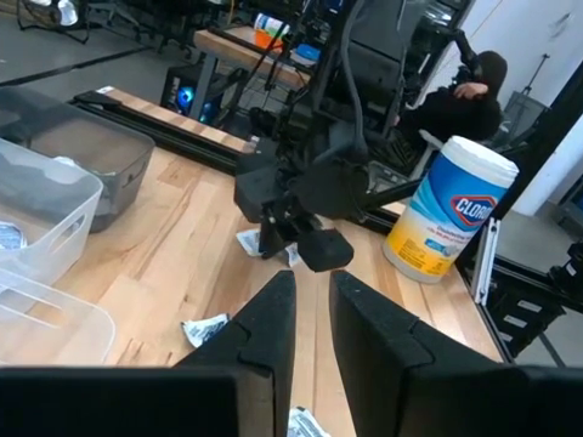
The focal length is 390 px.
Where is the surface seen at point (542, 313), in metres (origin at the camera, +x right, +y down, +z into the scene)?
(0.477, 0.182, 0.758)

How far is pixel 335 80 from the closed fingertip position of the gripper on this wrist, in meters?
0.290

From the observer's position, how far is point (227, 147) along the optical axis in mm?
739

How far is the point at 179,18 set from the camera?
4.342m

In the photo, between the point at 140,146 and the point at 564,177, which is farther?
the point at 564,177

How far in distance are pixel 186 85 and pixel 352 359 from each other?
2497 mm

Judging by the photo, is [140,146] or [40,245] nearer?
[40,245]

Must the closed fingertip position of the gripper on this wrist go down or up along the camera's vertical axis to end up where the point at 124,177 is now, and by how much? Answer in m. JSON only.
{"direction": "up", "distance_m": 0.065}

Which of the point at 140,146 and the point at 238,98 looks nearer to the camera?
the point at 140,146

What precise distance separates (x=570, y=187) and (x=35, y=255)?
502.2 centimetres

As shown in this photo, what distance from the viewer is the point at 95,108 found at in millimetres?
671

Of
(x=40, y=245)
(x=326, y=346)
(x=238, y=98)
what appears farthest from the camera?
(x=238, y=98)

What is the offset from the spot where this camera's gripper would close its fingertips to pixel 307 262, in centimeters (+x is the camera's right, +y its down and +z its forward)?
(1.1, 2.8, 31.6)

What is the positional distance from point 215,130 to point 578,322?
3.065 metres

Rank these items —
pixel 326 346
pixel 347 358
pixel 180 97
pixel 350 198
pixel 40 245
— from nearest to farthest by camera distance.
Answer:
pixel 347 358 < pixel 40 245 < pixel 350 198 < pixel 326 346 < pixel 180 97

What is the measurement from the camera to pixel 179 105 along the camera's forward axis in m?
2.380

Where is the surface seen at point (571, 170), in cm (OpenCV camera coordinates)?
(282.5, -48.4, 404.0)

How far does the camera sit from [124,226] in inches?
18.32

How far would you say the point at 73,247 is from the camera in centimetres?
36.4

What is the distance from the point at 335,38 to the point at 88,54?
4.025m

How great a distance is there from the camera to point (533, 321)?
764 millimetres

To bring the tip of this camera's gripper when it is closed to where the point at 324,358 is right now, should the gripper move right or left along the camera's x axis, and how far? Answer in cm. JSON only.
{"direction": "right", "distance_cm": 2.8}

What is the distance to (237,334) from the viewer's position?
6.8cm

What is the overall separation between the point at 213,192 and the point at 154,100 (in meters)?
2.953

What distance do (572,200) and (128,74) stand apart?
182.97 inches

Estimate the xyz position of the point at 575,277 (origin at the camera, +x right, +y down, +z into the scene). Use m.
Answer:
(0.532, 0.111, 0.749)

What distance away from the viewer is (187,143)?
690 mm
